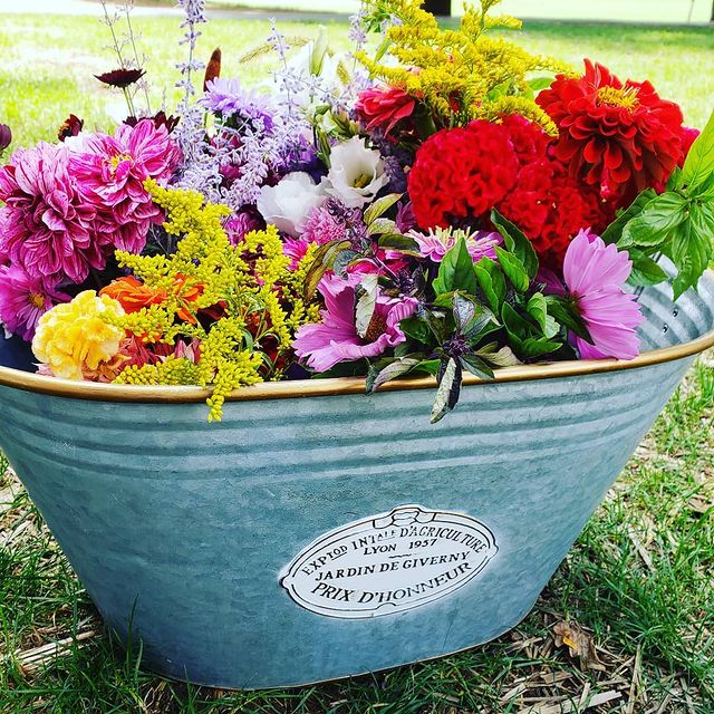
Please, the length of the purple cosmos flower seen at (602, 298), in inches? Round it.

3 in

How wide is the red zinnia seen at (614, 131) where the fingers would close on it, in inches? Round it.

4 in

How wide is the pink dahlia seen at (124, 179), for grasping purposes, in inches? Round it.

3 in

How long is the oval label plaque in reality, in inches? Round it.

6 in

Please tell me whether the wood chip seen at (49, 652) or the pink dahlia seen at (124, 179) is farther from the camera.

the wood chip

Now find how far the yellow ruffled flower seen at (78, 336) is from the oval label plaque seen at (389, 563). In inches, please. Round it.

10 in

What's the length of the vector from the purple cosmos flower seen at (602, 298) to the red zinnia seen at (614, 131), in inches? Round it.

4 in

